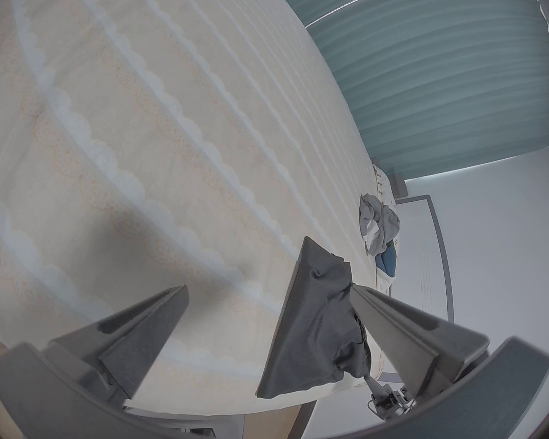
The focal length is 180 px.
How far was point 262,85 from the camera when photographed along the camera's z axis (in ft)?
0.749

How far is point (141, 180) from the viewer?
0.338ft

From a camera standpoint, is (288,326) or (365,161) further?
(365,161)

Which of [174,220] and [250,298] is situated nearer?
[174,220]

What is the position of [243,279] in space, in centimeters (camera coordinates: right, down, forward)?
(-3.0, 5.8, 16.8)

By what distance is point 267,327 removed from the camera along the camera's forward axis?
183 millimetres

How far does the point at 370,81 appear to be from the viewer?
1.036 metres

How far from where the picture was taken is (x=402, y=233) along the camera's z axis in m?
1.276

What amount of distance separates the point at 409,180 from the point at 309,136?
6.085 feet

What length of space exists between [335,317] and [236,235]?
0.798 feet

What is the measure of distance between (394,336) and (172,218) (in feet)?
0.487

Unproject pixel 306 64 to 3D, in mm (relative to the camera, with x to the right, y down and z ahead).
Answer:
(111, -507, 452)

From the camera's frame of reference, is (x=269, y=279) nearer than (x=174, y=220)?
No

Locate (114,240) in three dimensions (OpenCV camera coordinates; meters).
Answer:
(-0.100, 0.015, 0.087)

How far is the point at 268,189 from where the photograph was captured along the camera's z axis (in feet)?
0.701

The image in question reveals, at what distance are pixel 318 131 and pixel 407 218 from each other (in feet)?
4.637

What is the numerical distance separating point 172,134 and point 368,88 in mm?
1601

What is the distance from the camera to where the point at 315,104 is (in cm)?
40.9

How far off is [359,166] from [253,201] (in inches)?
29.28

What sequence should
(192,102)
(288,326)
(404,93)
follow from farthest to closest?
1. (404,93)
2. (288,326)
3. (192,102)

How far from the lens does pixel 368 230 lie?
0.616 meters

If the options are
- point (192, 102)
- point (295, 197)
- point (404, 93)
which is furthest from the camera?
point (404, 93)

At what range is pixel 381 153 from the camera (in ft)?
4.987
